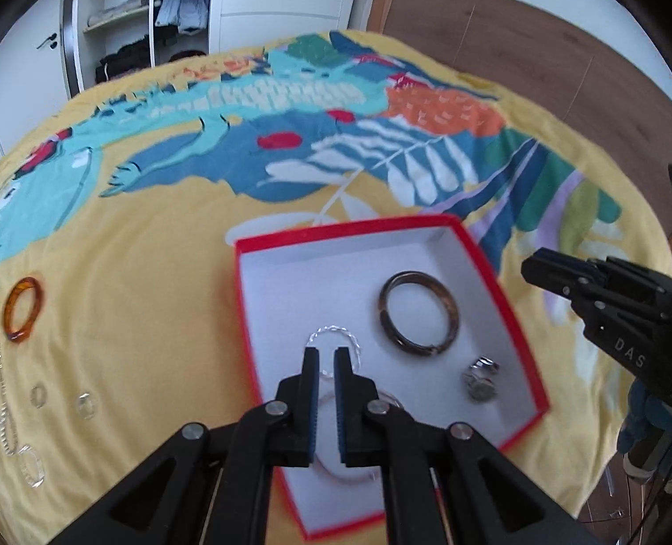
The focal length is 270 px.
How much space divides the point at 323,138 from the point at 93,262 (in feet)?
1.061

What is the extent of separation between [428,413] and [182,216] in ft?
0.902

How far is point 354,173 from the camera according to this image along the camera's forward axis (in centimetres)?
29.3

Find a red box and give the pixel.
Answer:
[485, 256]

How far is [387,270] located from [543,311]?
0.600ft

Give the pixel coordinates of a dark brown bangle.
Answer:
[418,314]

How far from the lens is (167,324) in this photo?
0.172 m

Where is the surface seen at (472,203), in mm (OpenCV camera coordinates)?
(176, -90, 310)

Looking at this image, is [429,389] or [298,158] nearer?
[429,389]

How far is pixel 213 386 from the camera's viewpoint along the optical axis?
15.7 cm

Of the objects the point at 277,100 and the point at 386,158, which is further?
the point at 277,100

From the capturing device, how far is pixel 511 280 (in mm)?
251

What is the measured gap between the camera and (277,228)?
238 mm

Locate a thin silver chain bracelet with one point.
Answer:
(337,340)

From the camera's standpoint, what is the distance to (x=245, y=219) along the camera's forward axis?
237mm

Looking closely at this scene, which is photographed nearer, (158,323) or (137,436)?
(137,436)

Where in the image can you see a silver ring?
[480, 378]

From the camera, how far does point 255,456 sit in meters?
0.054

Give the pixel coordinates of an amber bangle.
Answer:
[23, 309]

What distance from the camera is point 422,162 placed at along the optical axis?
35.4 cm

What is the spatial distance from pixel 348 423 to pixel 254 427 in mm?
28

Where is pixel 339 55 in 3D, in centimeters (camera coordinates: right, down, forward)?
(1.7, -64.7, 61.4)

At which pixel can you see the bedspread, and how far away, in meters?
(153, 261), 0.198 meters
